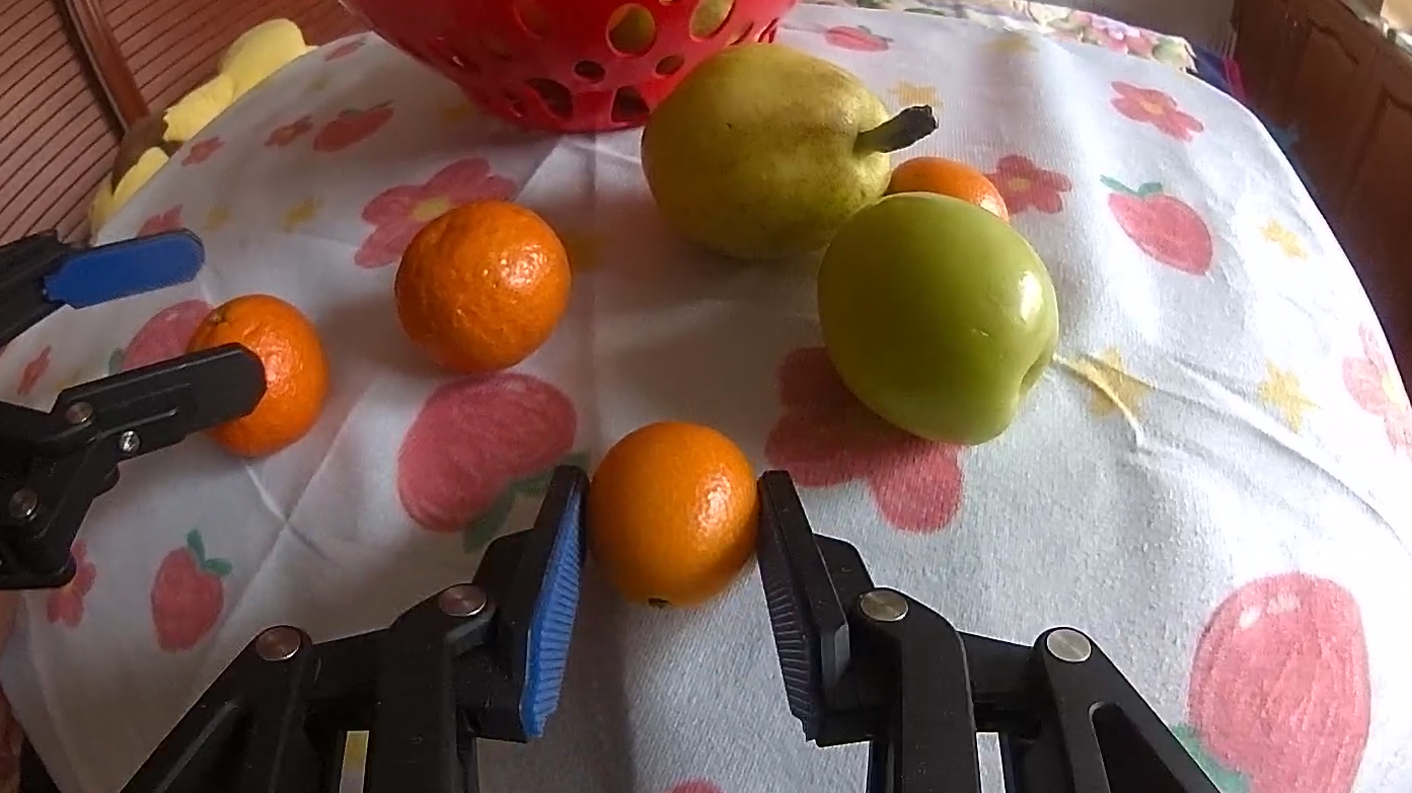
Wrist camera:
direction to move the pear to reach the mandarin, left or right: left
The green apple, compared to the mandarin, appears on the right side in the image.
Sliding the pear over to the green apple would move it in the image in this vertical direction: down.
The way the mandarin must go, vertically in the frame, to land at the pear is up.
